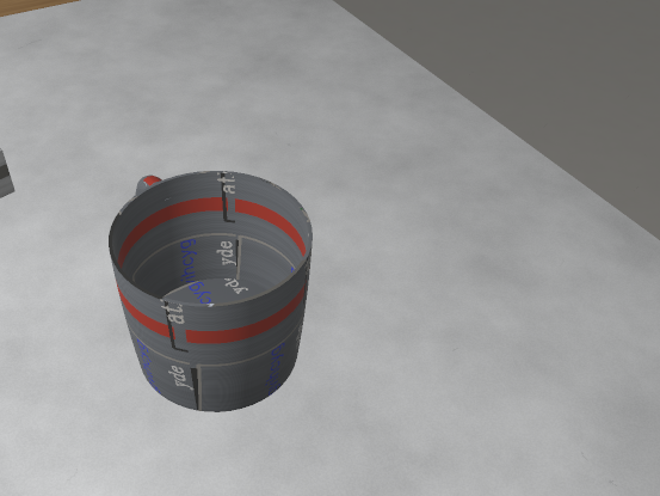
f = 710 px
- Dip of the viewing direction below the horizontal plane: 42°
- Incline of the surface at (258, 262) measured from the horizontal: 87°
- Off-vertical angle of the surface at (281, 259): 3°
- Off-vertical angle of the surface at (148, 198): 1°
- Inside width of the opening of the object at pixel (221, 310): 7.6 centimeters
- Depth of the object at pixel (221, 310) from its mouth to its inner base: 6.1 centimeters
